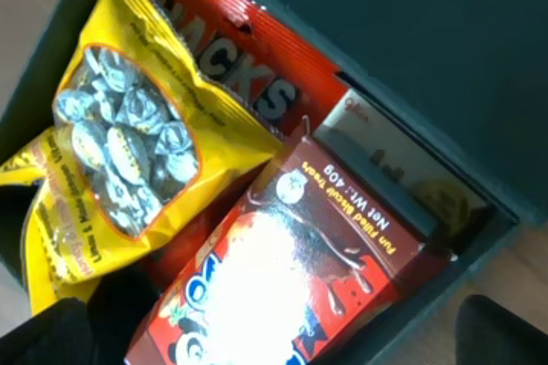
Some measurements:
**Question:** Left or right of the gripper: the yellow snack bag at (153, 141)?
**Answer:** Should be left.

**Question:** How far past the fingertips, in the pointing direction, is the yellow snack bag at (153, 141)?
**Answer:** Close to 129 mm.

